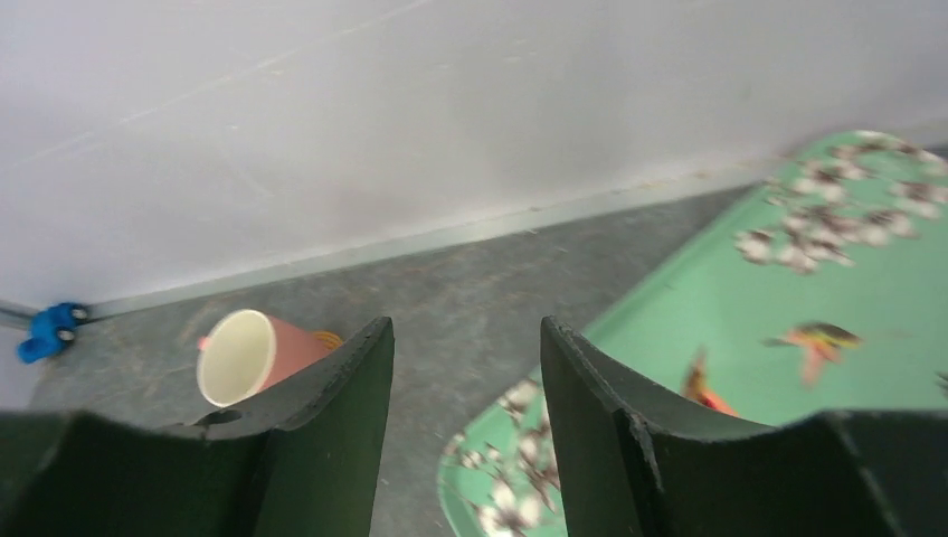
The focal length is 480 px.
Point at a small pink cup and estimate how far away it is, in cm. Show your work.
Pixel: (252, 338)
Opposite edges: (197, 378), (295, 326)
Apparent span = √((295 - 197)² + (378 - 326)²) = 111 px
True span ≈ 8.9 cm
Depth = focal length · true span / apparent span = 480 · 8.9 / 111 = 38.5 cm
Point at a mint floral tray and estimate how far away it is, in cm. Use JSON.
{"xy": [798, 297], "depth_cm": 35.4}
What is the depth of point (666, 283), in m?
0.392
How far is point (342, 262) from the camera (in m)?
0.561
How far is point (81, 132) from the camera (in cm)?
37.7
